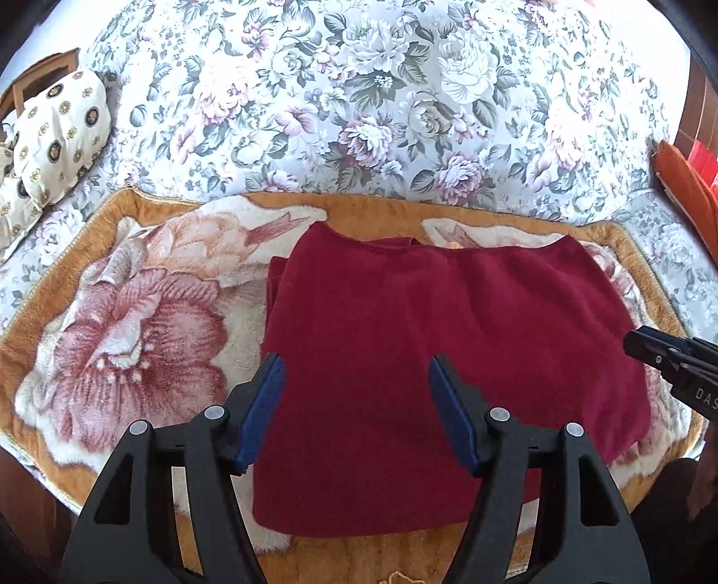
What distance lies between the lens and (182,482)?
14.1 centimetres

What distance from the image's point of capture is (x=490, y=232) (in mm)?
366

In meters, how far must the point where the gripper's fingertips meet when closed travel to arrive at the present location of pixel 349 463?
0.062

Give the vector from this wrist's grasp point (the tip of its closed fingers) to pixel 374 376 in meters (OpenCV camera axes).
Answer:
(0.012, 0.018, 0.042)

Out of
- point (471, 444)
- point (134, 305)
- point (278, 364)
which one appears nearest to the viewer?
point (471, 444)

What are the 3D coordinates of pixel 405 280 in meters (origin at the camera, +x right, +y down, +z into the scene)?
(0.042, -0.011, 0.228)

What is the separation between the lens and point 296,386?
0.164m

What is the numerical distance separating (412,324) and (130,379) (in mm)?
257

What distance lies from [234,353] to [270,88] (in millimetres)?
386

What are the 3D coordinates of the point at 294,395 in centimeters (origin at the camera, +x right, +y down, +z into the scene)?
(-3.8, 6.2, 16.0)

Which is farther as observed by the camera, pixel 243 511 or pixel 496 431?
pixel 243 511

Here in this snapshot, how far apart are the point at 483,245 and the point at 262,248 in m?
0.281

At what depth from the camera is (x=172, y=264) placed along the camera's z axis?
0.288m

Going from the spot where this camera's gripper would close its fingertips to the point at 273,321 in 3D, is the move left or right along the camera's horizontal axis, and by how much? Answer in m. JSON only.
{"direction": "left", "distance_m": 0.058}

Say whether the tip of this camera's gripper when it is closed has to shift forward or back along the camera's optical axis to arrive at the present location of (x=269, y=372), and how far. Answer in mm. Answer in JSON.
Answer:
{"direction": "back", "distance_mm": 30}

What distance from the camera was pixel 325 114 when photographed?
34.4 cm

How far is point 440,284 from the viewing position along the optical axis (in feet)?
0.761

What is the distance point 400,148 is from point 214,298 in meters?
0.322

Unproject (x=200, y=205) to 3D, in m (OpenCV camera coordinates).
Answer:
(-0.269, -0.154, 0.407)

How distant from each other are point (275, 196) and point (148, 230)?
0.206 m

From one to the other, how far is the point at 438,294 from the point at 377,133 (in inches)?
10.67

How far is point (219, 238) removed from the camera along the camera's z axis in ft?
1.060

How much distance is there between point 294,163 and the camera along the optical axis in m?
0.381

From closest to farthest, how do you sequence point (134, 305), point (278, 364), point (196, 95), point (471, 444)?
1. point (471, 444)
2. point (278, 364)
3. point (134, 305)
4. point (196, 95)

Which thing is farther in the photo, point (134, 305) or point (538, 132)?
point (538, 132)

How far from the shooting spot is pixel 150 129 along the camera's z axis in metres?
0.327

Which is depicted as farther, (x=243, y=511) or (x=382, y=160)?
(x=382, y=160)
